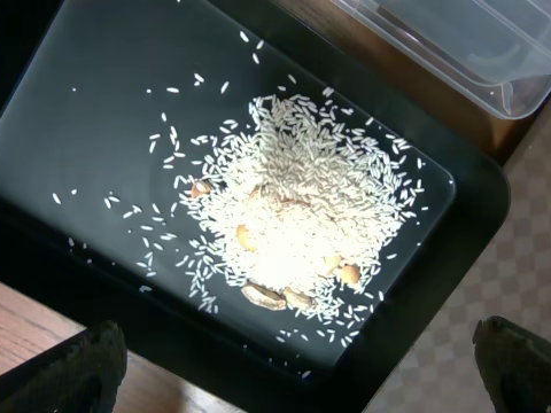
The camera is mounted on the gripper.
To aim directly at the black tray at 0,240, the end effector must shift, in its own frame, down.
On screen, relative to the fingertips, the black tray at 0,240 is higher.
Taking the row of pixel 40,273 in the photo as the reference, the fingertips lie below it.
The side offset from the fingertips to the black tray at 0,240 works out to 16.3 cm left.
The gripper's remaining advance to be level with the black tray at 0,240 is 10.3 cm.
